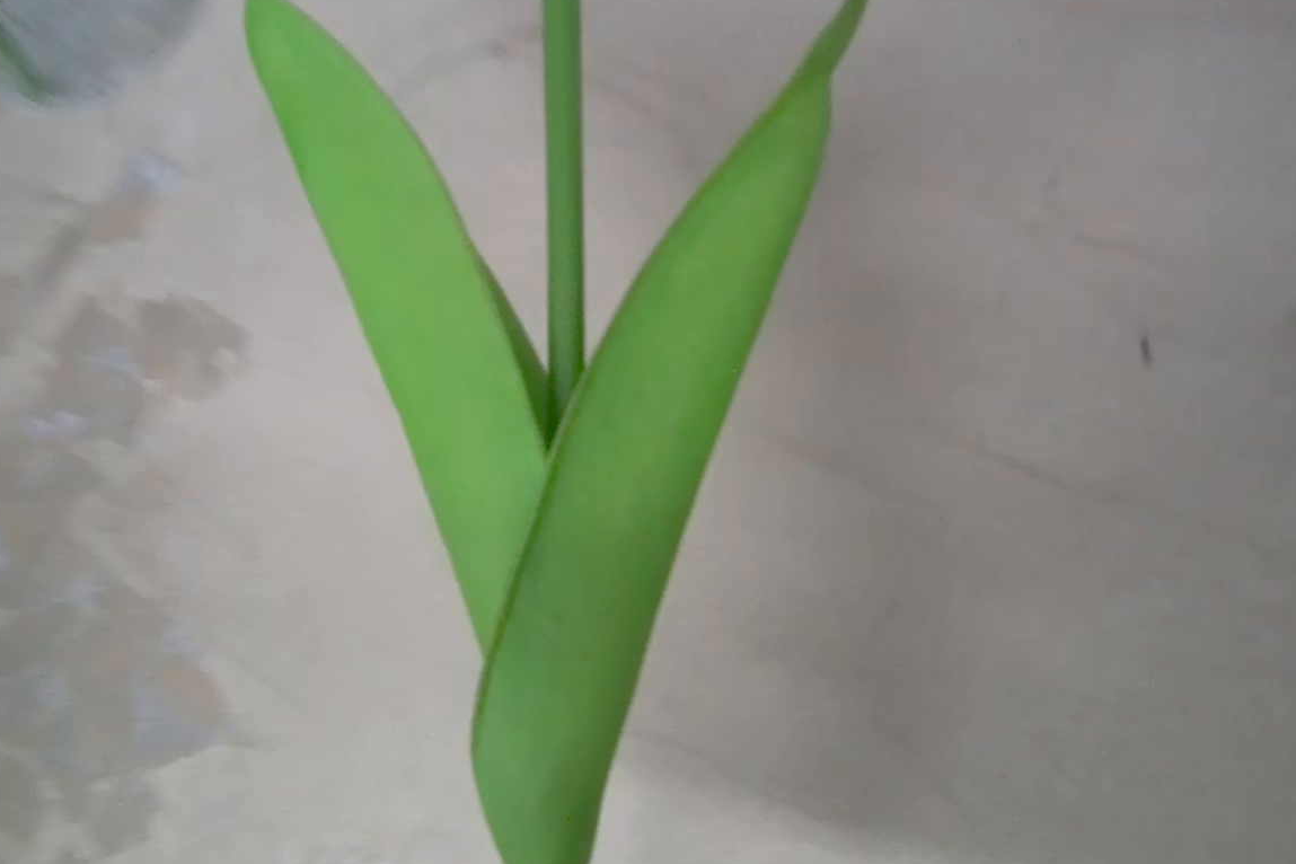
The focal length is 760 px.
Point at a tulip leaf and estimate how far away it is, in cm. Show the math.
Position in the image: (646, 410)
Edge pixels: (575, 393), (715, 440)
Size in pixels = √((715 − 575)² + (440 − 393)²) = 148 px
True size ≈ 1.7 cm
Depth = focal length × true size ÷ size in pixels = 760 × 1.7 ÷ 148 = 8.7 cm
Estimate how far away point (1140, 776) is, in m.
0.133
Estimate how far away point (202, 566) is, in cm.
18.6
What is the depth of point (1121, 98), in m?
0.152
